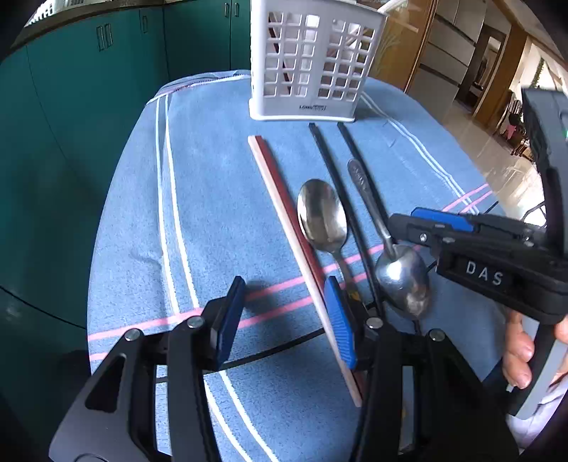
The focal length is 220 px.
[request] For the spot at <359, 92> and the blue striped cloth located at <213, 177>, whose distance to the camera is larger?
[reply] spot at <359, 92>
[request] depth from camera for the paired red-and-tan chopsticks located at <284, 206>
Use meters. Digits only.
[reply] 0.168
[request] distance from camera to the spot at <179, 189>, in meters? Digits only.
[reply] 0.169
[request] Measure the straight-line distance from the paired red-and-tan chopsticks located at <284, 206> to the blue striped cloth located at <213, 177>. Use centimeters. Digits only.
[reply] 6.8
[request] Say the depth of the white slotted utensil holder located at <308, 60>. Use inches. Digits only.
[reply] 7.1
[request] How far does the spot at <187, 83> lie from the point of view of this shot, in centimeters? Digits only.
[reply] 29.4
